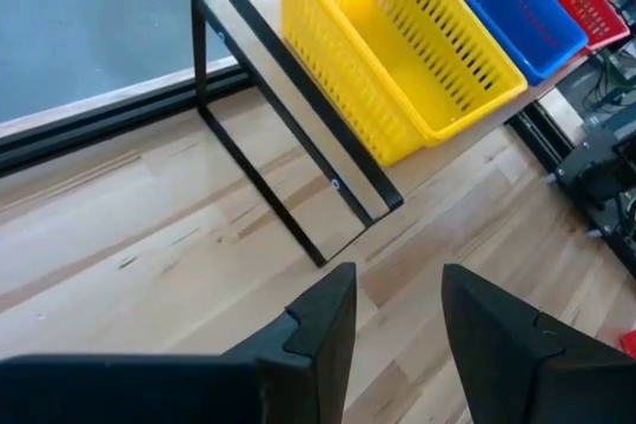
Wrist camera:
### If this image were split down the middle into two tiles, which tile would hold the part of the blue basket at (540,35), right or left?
Right

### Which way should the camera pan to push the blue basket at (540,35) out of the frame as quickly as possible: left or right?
Left

